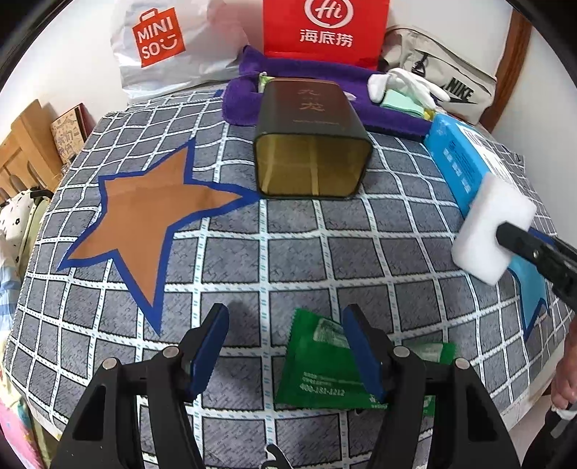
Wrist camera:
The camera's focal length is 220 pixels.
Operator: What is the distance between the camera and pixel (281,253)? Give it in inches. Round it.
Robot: 6 inches
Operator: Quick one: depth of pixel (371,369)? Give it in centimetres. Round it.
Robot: 7 centimetres
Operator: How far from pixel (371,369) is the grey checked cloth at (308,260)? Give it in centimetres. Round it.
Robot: 9 centimetres
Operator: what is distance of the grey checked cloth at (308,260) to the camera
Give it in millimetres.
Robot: 146 millimetres
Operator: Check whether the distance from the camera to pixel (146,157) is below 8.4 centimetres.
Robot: No
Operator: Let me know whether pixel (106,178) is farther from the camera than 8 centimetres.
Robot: Yes
